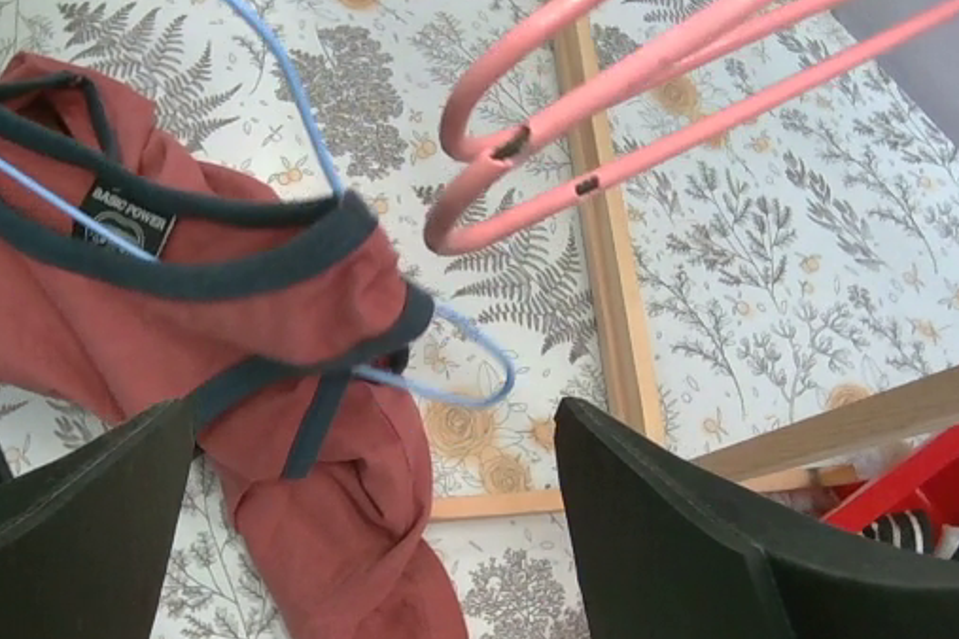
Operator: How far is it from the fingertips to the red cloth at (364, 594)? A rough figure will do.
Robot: around 0.26 m
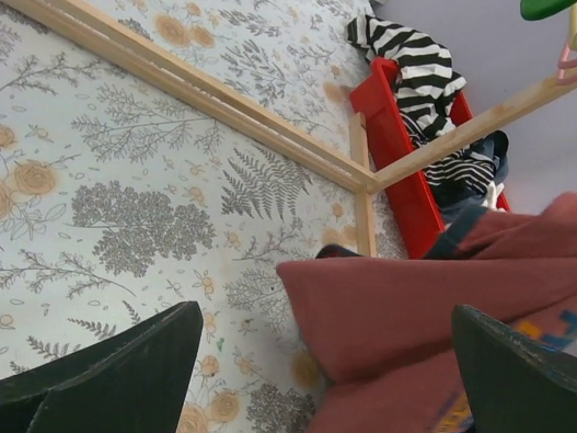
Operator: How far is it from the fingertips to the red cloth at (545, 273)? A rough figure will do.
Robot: around 0.18 m
